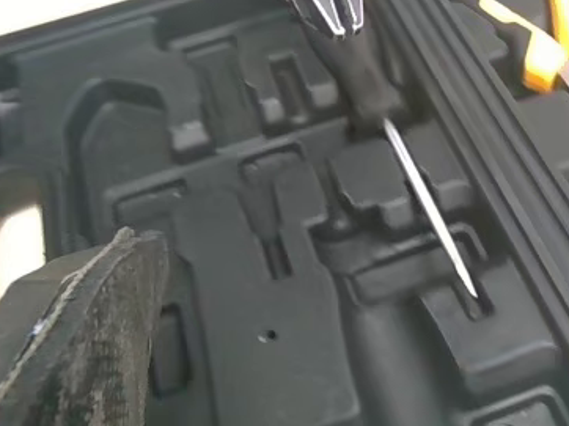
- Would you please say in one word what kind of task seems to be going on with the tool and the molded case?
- Organizing
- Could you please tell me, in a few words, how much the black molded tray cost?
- Can't tell from the photo.
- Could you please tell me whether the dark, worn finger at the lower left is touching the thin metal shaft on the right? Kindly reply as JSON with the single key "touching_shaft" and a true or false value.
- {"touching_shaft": false}
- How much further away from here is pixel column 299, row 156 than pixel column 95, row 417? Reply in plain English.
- I'd say 16.0 cm.
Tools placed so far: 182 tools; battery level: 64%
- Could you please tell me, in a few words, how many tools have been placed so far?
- 182 tools
